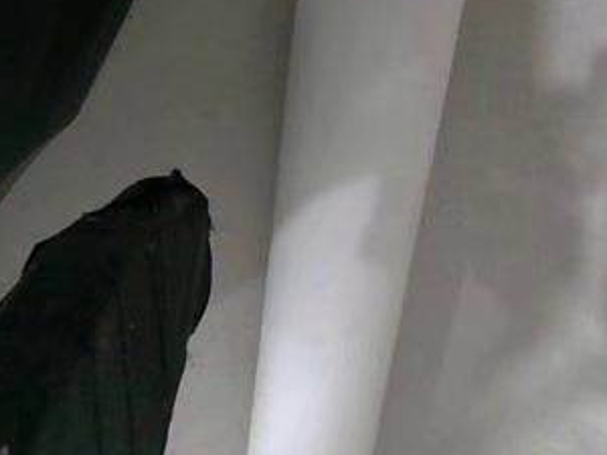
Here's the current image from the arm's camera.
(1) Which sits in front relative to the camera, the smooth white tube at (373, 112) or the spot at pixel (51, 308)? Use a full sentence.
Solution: Measured from the camera, the closer of the smooth white tube at (373, 112) and the spot at pixel (51, 308) is the spot at pixel (51, 308).
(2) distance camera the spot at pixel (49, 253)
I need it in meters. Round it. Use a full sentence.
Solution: The camera is separated from the spot at pixel (49, 253) by 0.08 m.
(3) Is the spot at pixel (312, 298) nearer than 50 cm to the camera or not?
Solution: Yes.
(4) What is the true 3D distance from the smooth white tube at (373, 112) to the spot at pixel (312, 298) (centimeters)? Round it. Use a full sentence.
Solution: As the crow flies, the smooth white tube at (373, 112) to the spot at pixel (312, 298) is 5 cm.
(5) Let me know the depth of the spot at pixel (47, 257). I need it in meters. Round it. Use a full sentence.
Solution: Along the camera's viewing axis, the spot at pixel (47, 257) is 0.08 m out.
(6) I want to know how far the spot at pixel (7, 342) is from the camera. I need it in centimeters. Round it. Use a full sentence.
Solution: The spot at pixel (7, 342) is at a depth of 7 cm.
